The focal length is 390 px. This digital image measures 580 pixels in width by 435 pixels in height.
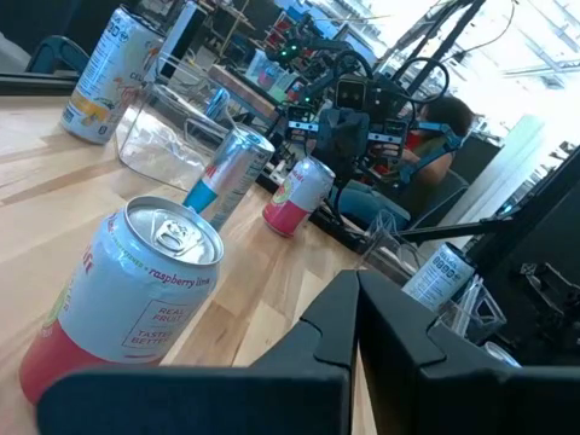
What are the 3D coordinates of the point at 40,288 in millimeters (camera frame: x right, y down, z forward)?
(-174, 50, 288)

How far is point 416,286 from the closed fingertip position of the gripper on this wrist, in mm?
458

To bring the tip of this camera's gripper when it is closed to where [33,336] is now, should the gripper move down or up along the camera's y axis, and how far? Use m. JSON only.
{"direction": "down", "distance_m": 0.054}

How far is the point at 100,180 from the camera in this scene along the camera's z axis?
0.44 meters

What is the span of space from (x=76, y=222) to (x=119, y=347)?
0.20 metres

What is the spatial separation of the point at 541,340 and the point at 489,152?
4.46m

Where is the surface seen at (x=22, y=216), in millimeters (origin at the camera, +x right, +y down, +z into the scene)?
(-214, 0, 332)

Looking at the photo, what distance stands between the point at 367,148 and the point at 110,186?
0.36 metres

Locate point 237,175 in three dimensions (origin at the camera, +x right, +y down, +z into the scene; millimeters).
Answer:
(-54, -44, 421)

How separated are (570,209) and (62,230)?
3.46 metres

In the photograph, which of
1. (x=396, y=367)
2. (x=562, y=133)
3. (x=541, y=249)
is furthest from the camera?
(x=562, y=133)

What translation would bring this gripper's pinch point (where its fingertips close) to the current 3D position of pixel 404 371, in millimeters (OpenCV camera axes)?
(-1, 5, -45)

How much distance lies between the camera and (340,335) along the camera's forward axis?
0.218 ft

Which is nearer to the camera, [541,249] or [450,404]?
[450,404]

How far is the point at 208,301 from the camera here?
0.38 meters

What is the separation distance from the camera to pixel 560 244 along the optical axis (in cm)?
273.0

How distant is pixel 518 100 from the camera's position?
4.54m

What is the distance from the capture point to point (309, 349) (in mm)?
62

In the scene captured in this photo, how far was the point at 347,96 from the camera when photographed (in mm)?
587

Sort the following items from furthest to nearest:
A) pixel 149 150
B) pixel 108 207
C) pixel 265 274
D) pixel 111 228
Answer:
1. pixel 149 150
2. pixel 265 274
3. pixel 108 207
4. pixel 111 228

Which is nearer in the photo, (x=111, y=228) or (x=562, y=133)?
(x=111, y=228)

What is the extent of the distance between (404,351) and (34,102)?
1.839ft

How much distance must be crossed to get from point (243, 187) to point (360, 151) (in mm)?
231

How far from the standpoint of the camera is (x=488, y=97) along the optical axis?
4667mm

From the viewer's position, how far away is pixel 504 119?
460.9 cm

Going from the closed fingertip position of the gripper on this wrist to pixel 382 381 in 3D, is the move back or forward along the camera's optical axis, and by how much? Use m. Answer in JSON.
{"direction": "back", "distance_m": 0.031}

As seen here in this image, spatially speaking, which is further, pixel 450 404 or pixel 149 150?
pixel 149 150
